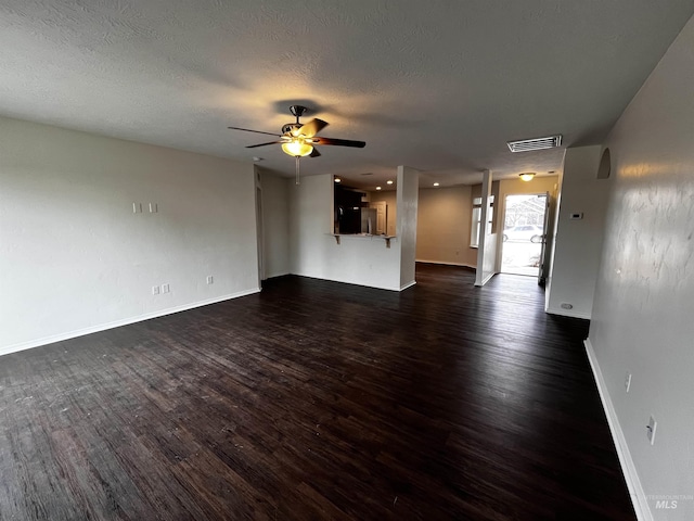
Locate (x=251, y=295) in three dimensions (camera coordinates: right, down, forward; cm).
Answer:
(-185, 68, 539)

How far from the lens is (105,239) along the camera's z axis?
366 cm

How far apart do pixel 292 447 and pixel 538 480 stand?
4.73 feet

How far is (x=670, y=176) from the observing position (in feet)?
4.96

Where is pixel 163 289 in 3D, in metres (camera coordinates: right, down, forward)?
(-2.81, 0.44, 4.27)

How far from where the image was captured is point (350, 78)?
2.09m

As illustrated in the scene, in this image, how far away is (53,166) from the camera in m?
3.21

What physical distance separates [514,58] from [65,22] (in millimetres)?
2623

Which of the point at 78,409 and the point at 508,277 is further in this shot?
the point at 508,277

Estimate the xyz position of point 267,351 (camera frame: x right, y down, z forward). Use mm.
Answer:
(-892, 1013, 3125)

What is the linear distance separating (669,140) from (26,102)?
4.89 meters

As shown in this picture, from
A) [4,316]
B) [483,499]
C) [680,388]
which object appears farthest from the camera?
[4,316]

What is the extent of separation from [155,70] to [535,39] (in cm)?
249

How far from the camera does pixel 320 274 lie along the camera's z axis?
271 inches

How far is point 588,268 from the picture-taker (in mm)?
3969

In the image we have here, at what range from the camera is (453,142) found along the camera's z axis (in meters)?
3.72

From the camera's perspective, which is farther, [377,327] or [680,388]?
[377,327]

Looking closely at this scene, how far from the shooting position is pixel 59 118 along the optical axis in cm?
294

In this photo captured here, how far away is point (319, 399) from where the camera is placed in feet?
7.43

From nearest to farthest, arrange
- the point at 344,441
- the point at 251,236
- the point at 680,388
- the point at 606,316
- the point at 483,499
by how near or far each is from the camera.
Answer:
the point at 680,388
the point at 483,499
the point at 344,441
the point at 606,316
the point at 251,236

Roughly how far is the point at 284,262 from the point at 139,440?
5.54 meters

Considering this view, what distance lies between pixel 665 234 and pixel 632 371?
2.85 ft

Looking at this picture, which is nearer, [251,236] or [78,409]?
[78,409]
